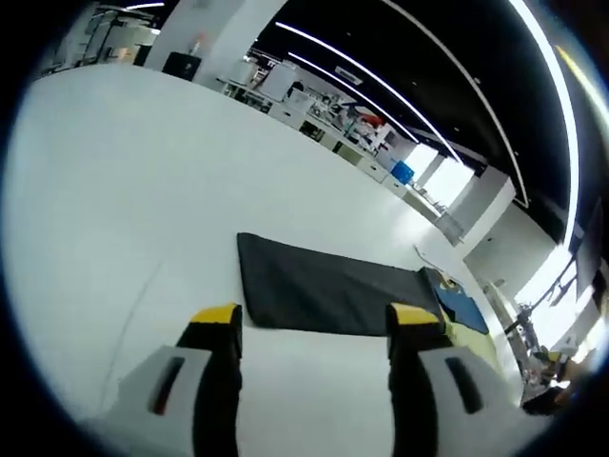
Seen from the camera, the dark grey rectangular sheet at (327, 286) lies at a depth of 19.1 cm.
Seen from the camera, the white table at (143, 190) lies at a depth of 13.8 cm.
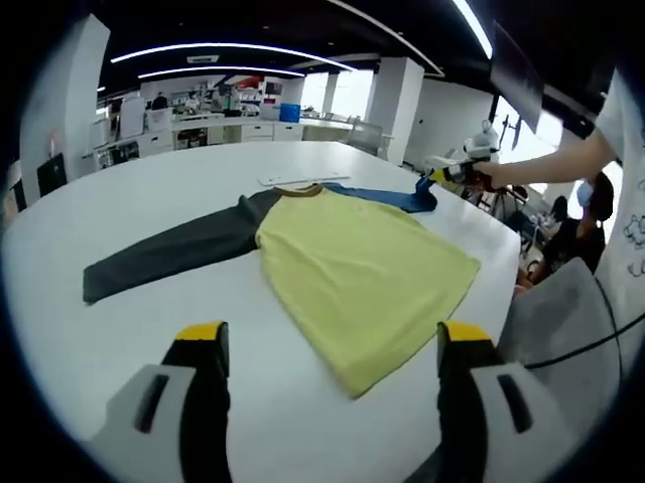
Seen from the camera, the garment at (353, 262) lies at a depth of 31.6 cm.
Seen from the camera, the spot at pixel (353, 152) lies at a depth of 107.3 cm.
